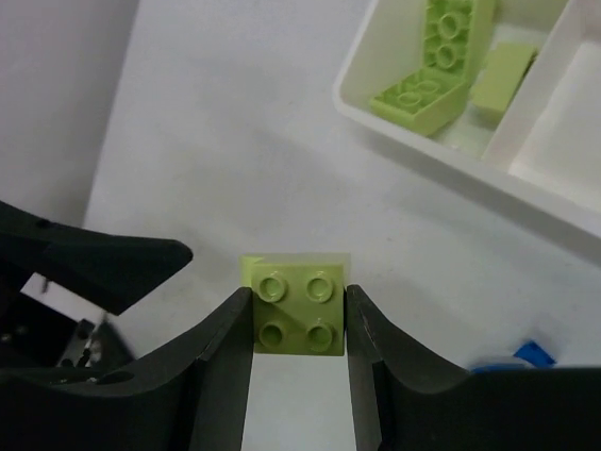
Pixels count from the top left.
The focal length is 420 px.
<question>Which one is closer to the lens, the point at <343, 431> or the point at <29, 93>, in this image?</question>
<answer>The point at <343, 431>.</answer>
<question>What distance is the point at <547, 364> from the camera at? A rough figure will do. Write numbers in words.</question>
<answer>Two hundred millimetres.</answer>
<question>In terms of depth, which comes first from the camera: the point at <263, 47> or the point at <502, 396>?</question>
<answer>The point at <502, 396>.</answer>
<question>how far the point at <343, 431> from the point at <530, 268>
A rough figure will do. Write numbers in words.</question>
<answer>One hundred sixty-nine millimetres.</answer>
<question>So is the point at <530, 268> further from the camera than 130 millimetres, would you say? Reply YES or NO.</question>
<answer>YES.</answer>
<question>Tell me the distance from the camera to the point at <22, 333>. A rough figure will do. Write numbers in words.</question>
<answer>Two hundred twenty-seven millimetres.</answer>
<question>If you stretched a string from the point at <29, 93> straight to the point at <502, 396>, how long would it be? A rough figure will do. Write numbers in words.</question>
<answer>Seven hundred three millimetres.</answer>
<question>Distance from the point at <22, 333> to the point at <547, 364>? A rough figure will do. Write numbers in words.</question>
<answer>Two hundred seventy-three millimetres.</answer>
